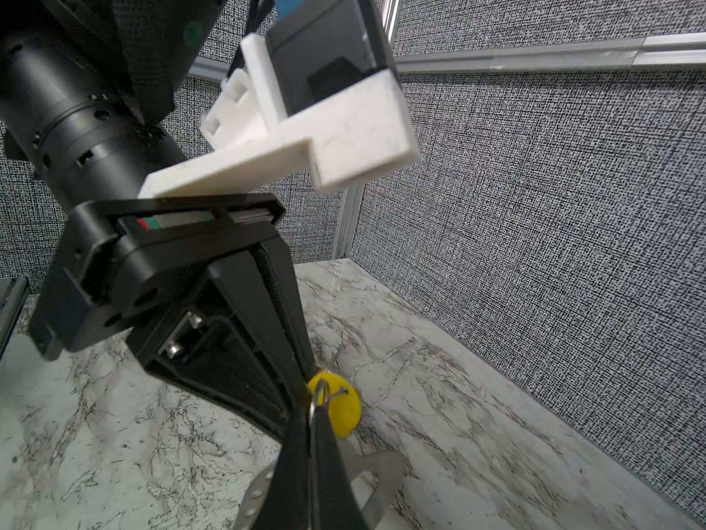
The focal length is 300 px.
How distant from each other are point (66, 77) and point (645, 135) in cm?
61.1

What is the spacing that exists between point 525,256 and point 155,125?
593 millimetres

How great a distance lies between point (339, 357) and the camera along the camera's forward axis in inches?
19.91

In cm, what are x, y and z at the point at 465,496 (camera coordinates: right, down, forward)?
(12.1, 24.1, 36.2)

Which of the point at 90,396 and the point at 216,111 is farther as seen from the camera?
the point at 90,396

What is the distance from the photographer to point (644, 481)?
473mm

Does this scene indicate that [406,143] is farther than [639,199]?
No

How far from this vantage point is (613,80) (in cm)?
45.9

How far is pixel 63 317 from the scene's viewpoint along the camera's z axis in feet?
0.27

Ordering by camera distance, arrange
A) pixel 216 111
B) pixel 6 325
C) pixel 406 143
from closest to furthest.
pixel 406 143, pixel 216 111, pixel 6 325

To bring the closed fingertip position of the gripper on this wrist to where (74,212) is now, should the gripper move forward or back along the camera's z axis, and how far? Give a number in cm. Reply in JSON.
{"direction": "back", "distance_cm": 2.4}

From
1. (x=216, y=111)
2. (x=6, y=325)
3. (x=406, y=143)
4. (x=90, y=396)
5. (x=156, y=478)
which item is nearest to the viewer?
(x=406, y=143)

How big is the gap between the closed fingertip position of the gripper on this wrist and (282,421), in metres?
0.03

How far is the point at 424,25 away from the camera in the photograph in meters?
0.67

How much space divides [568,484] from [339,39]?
52.5 centimetres

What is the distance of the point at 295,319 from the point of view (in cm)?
12.5

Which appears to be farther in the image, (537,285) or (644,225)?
(537,285)

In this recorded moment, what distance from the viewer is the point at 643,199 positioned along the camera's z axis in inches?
17.91

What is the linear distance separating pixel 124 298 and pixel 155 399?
364 millimetres

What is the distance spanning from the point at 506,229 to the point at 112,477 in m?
0.66

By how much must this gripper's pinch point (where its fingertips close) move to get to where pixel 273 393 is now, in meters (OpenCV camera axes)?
(-0.017, 0.000, 0.019)

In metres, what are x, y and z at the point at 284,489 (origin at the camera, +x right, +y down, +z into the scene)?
(-0.015, 0.044, 0.062)

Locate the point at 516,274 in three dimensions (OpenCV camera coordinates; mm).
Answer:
(289, 13, 585)

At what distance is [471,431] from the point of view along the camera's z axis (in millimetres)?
445

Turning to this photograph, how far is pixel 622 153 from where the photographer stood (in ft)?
1.52

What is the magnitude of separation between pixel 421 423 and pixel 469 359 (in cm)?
20.0

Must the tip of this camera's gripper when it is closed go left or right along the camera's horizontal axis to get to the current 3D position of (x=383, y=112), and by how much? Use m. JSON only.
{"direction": "right", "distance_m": 0.022}
